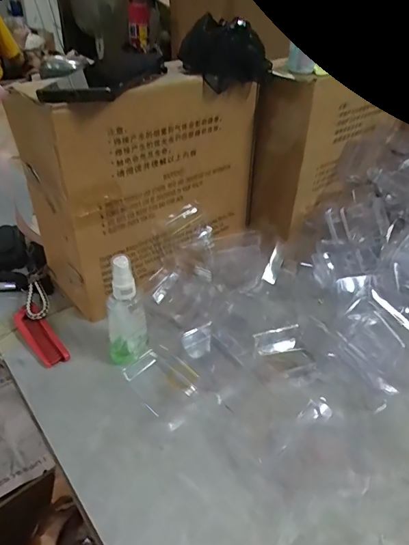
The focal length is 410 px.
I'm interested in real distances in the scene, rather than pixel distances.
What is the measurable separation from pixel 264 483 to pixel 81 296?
303mm

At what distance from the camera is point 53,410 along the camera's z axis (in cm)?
40.9

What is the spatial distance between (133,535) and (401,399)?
0.30 meters

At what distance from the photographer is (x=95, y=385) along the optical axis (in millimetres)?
439

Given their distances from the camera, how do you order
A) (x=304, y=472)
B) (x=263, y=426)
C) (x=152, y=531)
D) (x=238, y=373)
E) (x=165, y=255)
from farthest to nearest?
1. (x=165, y=255)
2. (x=238, y=373)
3. (x=263, y=426)
4. (x=304, y=472)
5. (x=152, y=531)

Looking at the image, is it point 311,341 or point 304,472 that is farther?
point 311,341

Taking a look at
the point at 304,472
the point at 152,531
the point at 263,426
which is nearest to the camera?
the point at 152,531

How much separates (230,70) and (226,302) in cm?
28.3

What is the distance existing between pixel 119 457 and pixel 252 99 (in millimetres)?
452

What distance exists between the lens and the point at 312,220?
636 millimetres

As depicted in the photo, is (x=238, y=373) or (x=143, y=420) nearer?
(x=143, y=420)

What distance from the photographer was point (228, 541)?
0.33 m

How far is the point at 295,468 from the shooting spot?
37.5 centimetres

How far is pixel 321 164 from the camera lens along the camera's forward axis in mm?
577

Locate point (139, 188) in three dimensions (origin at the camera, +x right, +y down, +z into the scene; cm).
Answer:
(-7.6, -9.8, 47.7)

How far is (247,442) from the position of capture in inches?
15.67

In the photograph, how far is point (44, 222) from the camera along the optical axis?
0.52m

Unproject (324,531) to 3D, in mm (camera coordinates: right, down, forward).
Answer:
(98, 213, 333)

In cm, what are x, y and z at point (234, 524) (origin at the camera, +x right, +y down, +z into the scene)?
(2.6, 21.1, 34.0)

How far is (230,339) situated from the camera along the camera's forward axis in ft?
1.64

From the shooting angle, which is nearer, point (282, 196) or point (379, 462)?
point (379, 462)

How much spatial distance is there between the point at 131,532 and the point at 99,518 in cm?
2.9

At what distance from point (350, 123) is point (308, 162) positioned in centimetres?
9.1
